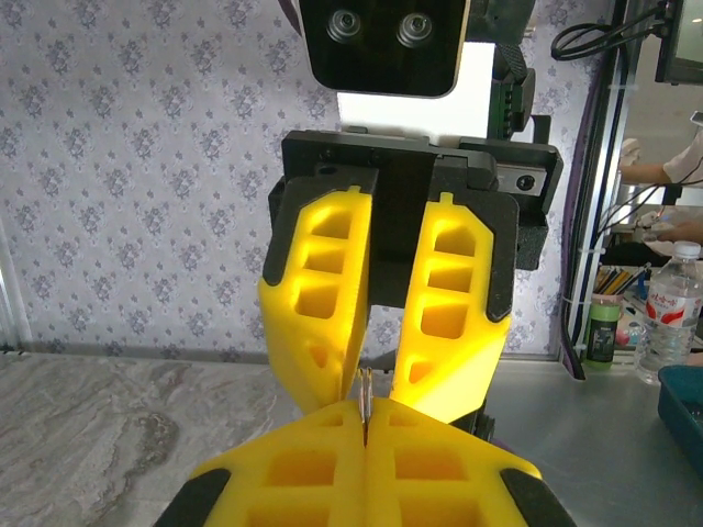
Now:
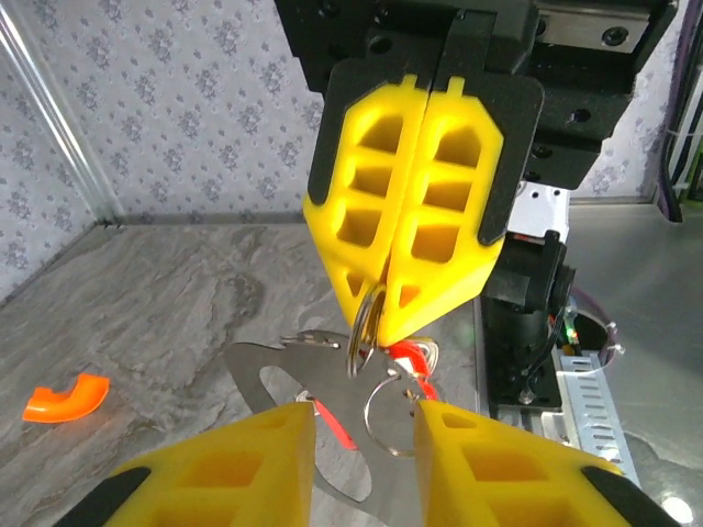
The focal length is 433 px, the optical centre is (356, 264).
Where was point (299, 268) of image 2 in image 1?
[221, 409]
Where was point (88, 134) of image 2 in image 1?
[15, 254]
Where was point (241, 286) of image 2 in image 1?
[152, 426]
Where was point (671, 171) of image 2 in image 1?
[571, 333]
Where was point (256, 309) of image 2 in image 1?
[166, 454]
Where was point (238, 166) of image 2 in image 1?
[171, 300]
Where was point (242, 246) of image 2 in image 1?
[161, 383]
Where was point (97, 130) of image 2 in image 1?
[26, 251]
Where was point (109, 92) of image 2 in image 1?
[50, 217]
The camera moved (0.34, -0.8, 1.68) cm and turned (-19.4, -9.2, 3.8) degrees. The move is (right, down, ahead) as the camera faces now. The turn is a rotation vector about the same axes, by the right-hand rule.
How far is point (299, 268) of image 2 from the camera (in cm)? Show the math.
Match in image 1: (221, 409)
Lens distortion: small
With the camera's turn undone = (221, 409) rotated by (19.4, 9.2, -3.8) degrees = (304, 261)
Parallax in y = 261 - 268 = -7 px, too small to triangulate
Depth by eye ~ 65.3 cm
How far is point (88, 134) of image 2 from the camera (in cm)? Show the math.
Match in image 1: (15, 254)
Lens distortion: small
With the camera's turn undone = (15, 254) rotated by (19.4, 9.2, -3.8) degrees = (97, 130)
Parallax in x = 97 - 88 = 9 px, too small to triangulate
Depth by eye ~ 80.6 cm
